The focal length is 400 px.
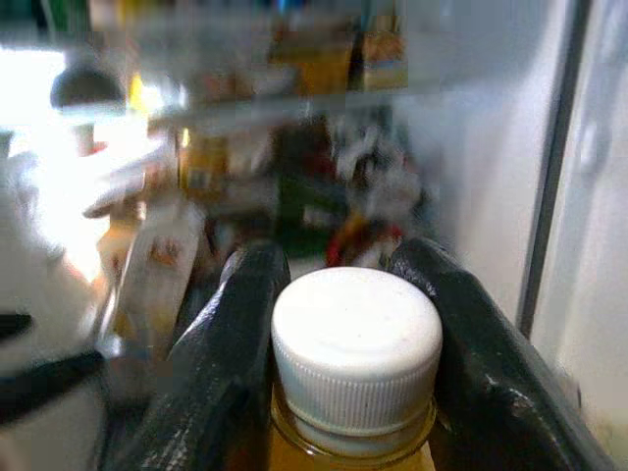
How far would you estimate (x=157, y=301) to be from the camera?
457 mm

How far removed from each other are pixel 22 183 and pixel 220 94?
8.94 inches

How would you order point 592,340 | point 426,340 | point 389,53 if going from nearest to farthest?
point 426,340
point 592,340
point 389,53

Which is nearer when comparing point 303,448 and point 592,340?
point 303,448

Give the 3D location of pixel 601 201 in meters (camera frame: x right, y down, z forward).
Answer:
(0.226, -0.021, 0.309)

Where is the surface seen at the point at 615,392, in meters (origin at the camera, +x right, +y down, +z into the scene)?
(0.244, 0.131, 0.319)

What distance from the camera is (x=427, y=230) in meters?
0.539

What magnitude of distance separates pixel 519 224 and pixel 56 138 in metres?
0.492

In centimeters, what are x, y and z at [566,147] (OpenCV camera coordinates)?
(20.7, -6.6, 32.3)

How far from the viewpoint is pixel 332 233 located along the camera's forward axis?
53.7 centimetres

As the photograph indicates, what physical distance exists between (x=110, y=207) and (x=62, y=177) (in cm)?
5.7

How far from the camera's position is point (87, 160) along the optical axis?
43.1 cm

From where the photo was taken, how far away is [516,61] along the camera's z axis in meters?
0.374

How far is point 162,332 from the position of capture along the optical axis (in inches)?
18.55

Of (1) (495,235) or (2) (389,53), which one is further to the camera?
(2) (389,53)

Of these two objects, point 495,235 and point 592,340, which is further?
point 495,235

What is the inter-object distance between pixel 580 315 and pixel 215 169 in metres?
0.430

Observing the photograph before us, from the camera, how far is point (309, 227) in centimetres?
53.6

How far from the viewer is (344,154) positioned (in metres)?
0.544

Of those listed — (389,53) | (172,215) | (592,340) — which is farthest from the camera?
(389,53)

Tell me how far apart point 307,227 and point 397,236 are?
0.120 m

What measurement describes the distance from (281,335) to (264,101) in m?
0.381

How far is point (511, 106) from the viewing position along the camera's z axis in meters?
0.389
